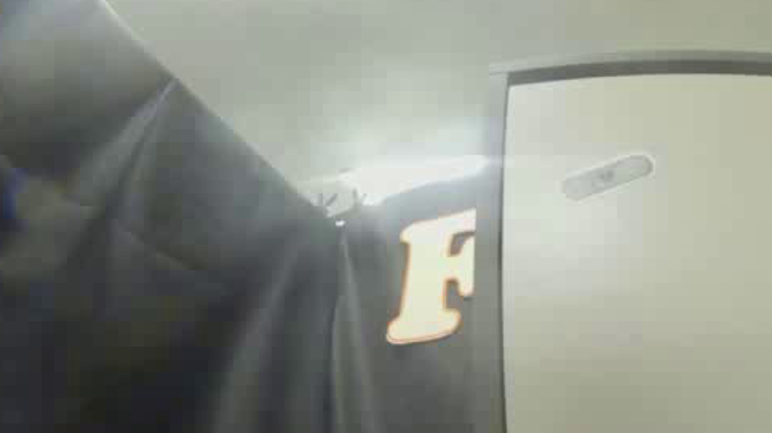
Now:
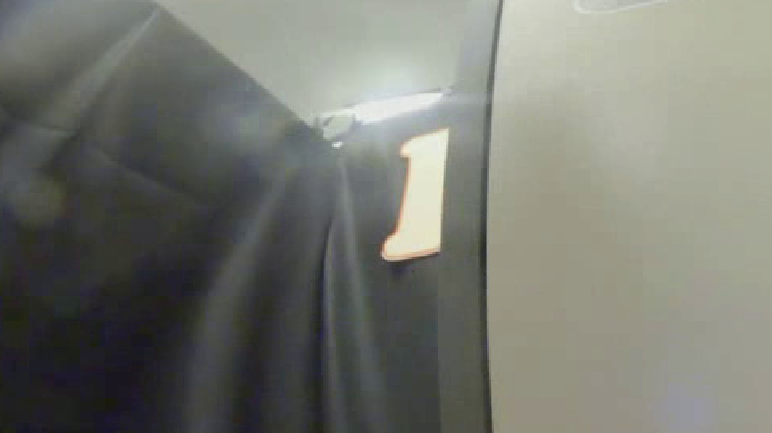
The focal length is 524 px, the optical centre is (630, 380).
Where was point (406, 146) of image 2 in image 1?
[406, 231]
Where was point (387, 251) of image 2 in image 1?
[391, 334]
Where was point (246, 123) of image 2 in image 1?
[256, 203]
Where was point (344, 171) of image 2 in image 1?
[347, 250]
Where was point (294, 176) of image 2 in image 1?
[302, 255]
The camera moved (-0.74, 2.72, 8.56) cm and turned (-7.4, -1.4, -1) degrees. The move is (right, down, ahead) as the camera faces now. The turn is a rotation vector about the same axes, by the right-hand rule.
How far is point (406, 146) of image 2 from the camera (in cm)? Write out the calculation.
In image 1: (406, 231)
Lens distortion: too large to triangulate
Estimated depth ≈ 69.9 cm
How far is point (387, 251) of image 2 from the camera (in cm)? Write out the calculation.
In image 1: (391, 334)
Lens distortion: too large to triangulate
Estimated depth ≈ 67.4 cm
